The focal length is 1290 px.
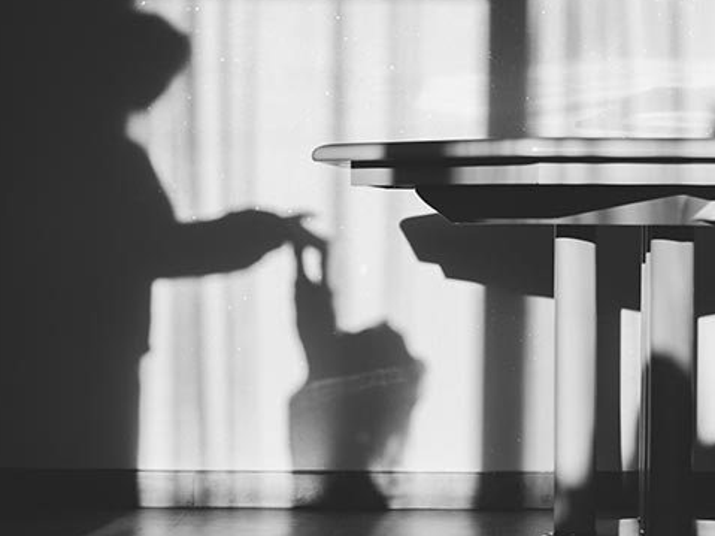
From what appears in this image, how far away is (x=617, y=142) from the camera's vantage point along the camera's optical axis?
197cm

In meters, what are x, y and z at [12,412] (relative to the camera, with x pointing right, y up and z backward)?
(-0.85, -0.36, -3.20)

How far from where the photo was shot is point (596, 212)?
6.99 feet

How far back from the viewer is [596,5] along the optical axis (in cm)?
311

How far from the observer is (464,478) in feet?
10.2

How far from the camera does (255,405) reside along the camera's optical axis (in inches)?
124

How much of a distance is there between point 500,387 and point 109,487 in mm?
983

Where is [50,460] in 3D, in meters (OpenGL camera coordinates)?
(-0.75, -0.47, -3.19)

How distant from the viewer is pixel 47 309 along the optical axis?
3184 mm

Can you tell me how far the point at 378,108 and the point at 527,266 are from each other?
0.53 m

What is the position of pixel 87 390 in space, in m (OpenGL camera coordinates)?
(-0.66, -0.30, -3.18)

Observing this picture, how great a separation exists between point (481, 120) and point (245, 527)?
1.11m

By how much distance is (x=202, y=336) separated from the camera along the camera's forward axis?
3151 mm

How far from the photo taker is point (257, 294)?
3.15 m

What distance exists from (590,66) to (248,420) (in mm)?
1194

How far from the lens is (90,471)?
3169 mm

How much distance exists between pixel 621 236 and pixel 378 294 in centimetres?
61

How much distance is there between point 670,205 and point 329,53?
1.28 m
